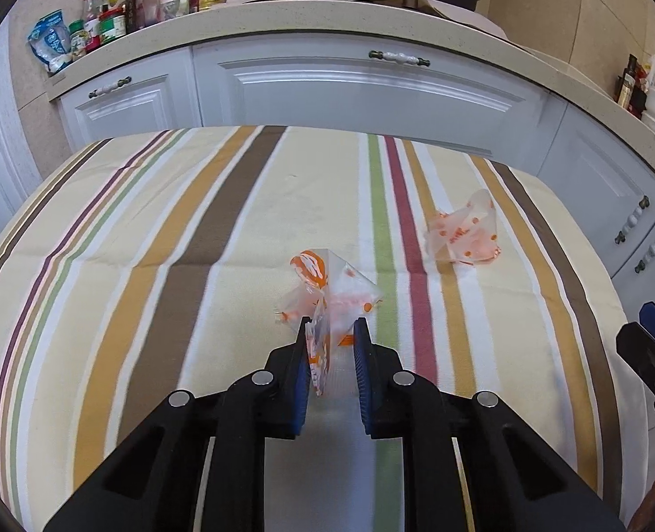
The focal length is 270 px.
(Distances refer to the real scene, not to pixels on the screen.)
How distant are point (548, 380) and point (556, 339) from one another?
0.110ft

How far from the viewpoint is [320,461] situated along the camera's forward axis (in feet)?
0.314

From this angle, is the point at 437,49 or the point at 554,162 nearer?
the point at 437,49

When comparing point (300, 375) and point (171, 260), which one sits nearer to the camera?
point (300, 375)

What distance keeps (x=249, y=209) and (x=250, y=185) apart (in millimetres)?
32

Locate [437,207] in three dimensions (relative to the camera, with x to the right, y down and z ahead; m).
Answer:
(0.091, -0.048, 0.209)

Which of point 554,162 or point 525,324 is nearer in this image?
point 525,324

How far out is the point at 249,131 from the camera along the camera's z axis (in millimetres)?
290

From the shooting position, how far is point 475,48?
344 mm

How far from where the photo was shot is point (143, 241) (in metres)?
0.171

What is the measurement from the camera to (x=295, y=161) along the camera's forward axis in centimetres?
24.3

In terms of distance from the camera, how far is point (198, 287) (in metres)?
0.149

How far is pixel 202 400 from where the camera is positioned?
7.4 cm

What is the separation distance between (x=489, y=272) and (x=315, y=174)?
16.2 centimetres

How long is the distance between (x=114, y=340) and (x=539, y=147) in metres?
0.841

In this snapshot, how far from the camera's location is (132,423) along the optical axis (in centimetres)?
9.4

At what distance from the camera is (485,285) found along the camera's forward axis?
0.159 m

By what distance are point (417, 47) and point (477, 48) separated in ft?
0.415

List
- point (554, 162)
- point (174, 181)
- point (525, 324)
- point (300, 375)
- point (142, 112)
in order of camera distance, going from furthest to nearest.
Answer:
point (554, 162)
point (142, 112)
point (174, 181)
point (525, 324)
point (300, 375)

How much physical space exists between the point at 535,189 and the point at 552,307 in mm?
193

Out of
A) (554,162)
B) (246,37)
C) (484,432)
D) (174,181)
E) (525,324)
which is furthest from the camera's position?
(554,162)

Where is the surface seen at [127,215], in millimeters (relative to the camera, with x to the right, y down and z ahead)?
(-175, -43, 189)

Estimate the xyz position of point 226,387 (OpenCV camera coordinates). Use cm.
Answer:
(-4.8, 5.8, 11.4)
